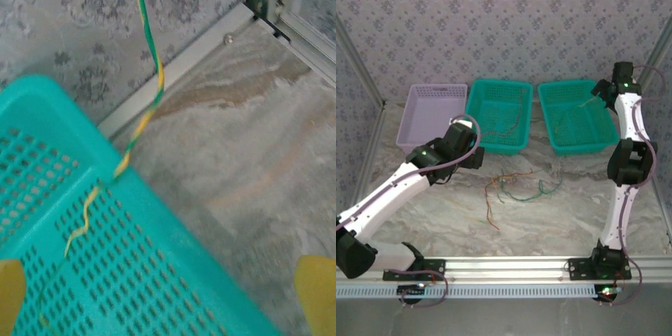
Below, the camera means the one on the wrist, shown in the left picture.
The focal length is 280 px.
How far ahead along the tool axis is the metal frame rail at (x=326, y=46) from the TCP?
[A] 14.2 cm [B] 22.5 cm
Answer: B
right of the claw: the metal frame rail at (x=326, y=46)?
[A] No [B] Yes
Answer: B
